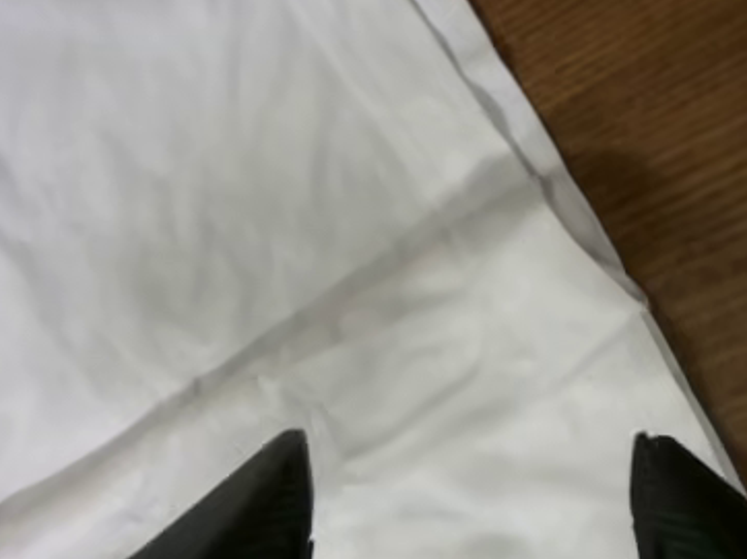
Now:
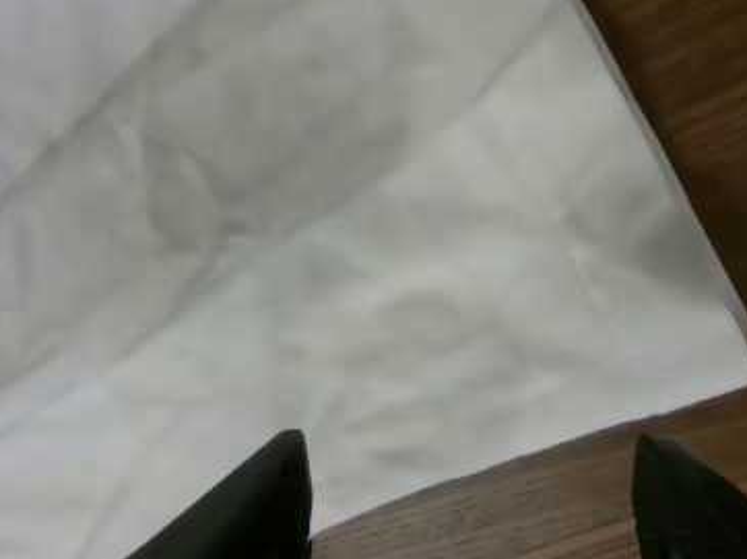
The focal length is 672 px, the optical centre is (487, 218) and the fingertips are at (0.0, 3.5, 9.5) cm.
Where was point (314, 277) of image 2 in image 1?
[406, 514]
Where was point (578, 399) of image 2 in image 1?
out of view
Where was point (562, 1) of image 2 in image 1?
[634, 320]
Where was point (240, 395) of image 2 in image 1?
out of view
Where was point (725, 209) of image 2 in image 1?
out of view
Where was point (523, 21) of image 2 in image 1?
[602, 333]
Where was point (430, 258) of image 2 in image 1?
[510, 503]
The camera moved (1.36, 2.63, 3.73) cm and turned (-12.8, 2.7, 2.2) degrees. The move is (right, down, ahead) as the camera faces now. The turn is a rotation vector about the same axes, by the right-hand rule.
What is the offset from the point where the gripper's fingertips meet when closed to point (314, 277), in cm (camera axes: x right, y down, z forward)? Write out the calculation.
Match in image 1: (406, 514)
Lens distortion: small
With the camera's turn undone = (406, 514) rotated by (12.8, -2.7, -2.2) degrees = (388, 353)
Shift in y = 353 − 277 = 76 px
Pixels from centre = 353 − 218 = 135 px
Depth = (focal length × move down − pixels from centre × move ahead) / shift = (672 × 2.63 − 135 × 3.73) / 76 = (1767.36 − 503.55) / 76 = 1263.81 / 76 = 16.6 cm
Right of the camera = (x − centre x) × depth / focal length = (314 − 487) × 16.6 / 672 = -4.3 cm
Down from the camera = (y − centre y) × depth / focal length = (277 − 218) × 16.6 / 672 = 1.5 cm
Offset = (right, down, depth) − fingertips = (-4.3, 1.5, 16.6) − (0.0, 3.5, 9.5) = (-4.3, -2.0, 7.1) cm
If I closed now, would that point be between the fingertips? no
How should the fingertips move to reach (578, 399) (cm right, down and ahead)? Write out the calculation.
Match in image 1: out of view, so can't triangulate
Depth by eye ≈ 16.2 cm
Right of the camera = (x − centre x) × depth / focal length = (578 − 487) × 16.2 / 672 = 2.2 cm
Down from the camera = (y − centre y) × depth / focal length = (399 − 218) × 16.2 / 672 = 4.4 cm
Offset = (right, down, depth) − fingertips = (2.2, 4.4, 16.2) − (0.0, 3.5, 9.5) = (2.2, 0.9, 6.7) cm
If I closed now, would that point be between the fingertips? no
